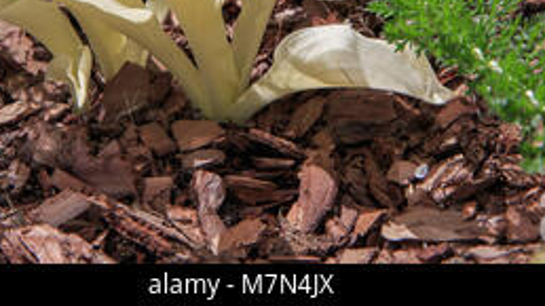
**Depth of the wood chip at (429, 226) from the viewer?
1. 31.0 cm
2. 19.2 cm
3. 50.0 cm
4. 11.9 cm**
3

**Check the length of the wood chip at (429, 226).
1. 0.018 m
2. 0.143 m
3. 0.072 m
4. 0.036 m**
4

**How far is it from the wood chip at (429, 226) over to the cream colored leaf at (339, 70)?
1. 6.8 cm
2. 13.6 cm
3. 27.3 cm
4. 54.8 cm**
1

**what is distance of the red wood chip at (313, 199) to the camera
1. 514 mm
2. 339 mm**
1

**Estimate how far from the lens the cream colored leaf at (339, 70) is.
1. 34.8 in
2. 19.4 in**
2

